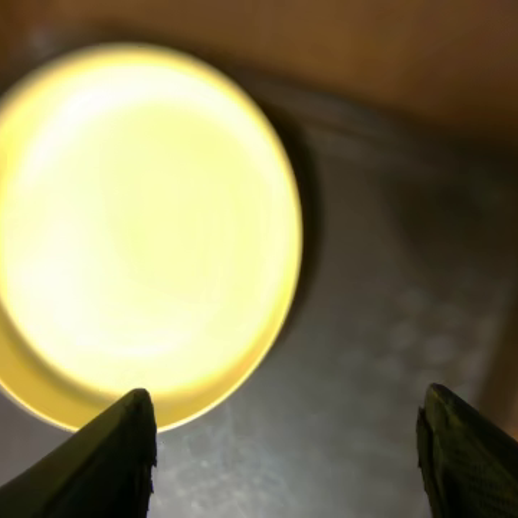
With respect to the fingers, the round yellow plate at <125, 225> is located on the left.
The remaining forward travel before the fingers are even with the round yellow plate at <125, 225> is 0.16 m.
